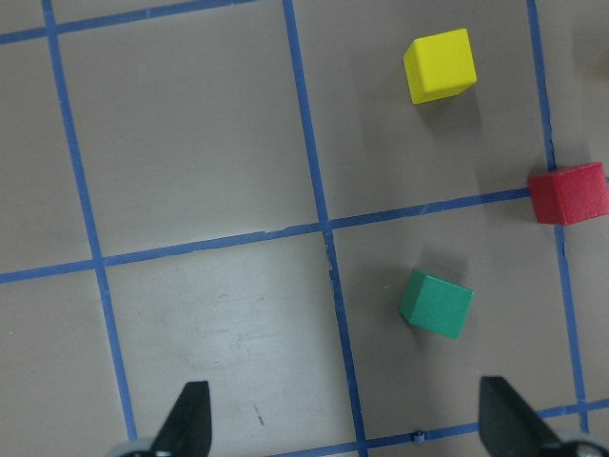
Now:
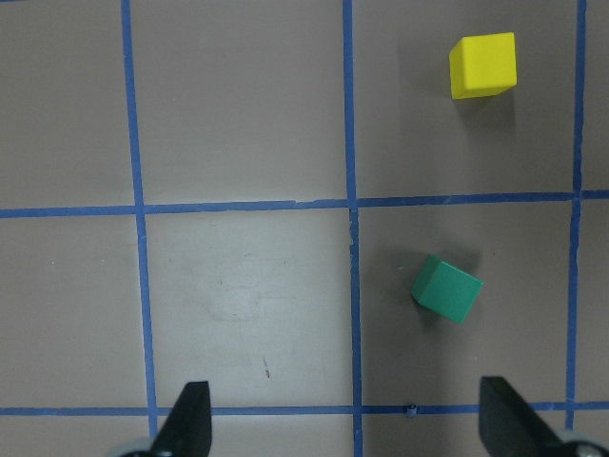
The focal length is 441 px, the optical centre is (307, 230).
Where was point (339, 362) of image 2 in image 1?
[334, 396]
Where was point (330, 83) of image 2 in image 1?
[285, 104]
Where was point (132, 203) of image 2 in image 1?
[89, 257]
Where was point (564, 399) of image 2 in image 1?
[575, 401]
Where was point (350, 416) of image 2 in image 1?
[355, 453]
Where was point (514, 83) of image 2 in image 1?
[474, 80]
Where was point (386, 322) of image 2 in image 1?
[379, 346]
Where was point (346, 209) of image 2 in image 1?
[320, 233]
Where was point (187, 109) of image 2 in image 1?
[137, 150]
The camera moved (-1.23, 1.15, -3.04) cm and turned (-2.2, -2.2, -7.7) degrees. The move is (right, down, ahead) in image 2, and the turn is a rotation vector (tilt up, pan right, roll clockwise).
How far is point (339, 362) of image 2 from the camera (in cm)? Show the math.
In image 1: (334, 396)
Lens distortion: small
With the camera's turn undone = (334, 396) rotated by (2.2, 2.2, 7.7) degrees = (329, 381)
Shift in y = 381 - 362 = 19 px
Pixels from centre = 381 - 230 = 151 px
Depth = (focal length × move down - pixels from centre × move ahead) / shift = (441 × 1.15 - 151 × (-3.04)) / 19 = (507.15 - (-459.04)) / 19 = 966.19 / 19 = 50.9 cm
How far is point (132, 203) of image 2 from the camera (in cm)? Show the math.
In image 1: (89, 257)
Lens distortion: small
With the camera's turn undone = (89, 257) rotated by (2.2, 2.2, 7.7) degrees = (109, 212)
Shift in x = 109 - 132 = -23 px
Pixels from centre = 109 - 307 = -198 px
Depth = (focal length × move right - pixels from centre × move ahead) / shift = (441 × (-1.23) - (-198) × (-3.04)) / (-23) = (-542.43 - 601.92) / (-23) = -1144.35 / (-23) = 49.8 cm
